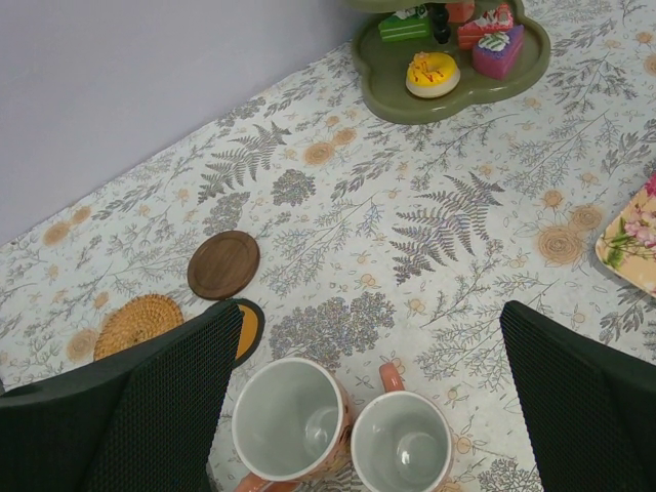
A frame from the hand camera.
is the robot's gripper to the right of the dark coaster at [224, 261]? Write 1 for yes and 0 for no.
Answer:
1
Must the woven coaster at [149, 315] travel right to line up horizontally with the gripper, which stays where it is? Write 1 for yes and 0 for no.
Answer:
1
